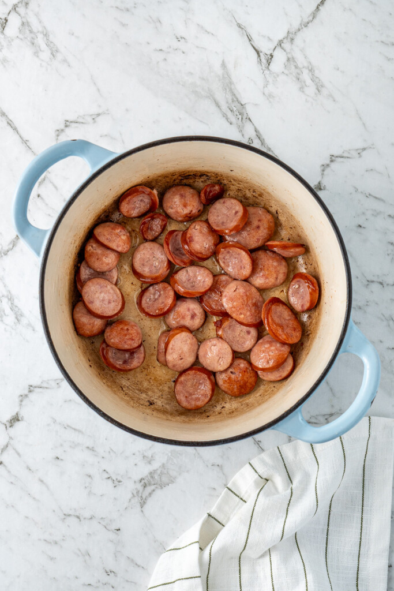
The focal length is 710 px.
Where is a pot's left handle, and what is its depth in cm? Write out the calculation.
Position in the image: (34, 175)
Endpoints: (16, 229), (83, 139)
Apparent size = sqrt((83 - 16)**2 + (229 - 139)**2) = 112 px
Physical size ~ 9.0 cm
Depth = focal length * physical size / apparent size = 710 * 9.0 / 112 = 57.1 cm
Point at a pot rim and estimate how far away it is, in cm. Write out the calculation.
Position in the image: (199, 140)
Endpoints: (115, 156), (280, 421)
Apparent size = sqrt((280 - 115)**2 + (421 - 156)**2) = 312 px
Physical size ~ 25.4 cm
Depth = focal length * physical size / apparent size = 710 * 25.4 / 312 = 57.8 cm
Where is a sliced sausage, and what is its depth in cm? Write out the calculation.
Position in the image: (254, 228)
Endpoints: (240, 243), (270, 213)
Apparent size = sqrt((270 - 240)**2 + (243 - 213)**2) = 42 px
Physical size ~ 4.0 cm
Depth = focal length * physical size / apparent size = 710 * 4.0 / 42 = 67.6 cm
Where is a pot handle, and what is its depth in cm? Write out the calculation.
Position in the image: (357, 405)
Endpoints: (308, 442), (374, 347)
Apparent size = sqrt((374 - 308)**2 + (442 - 347)**2) = 116 px
Physical size ~ 9.3 cm
Depth = focal length * physical size / apparent size = 710 * 9.3 / 116 = 56.9 cm
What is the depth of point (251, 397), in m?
0.663
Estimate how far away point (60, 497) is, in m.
0.682
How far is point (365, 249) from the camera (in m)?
0.682
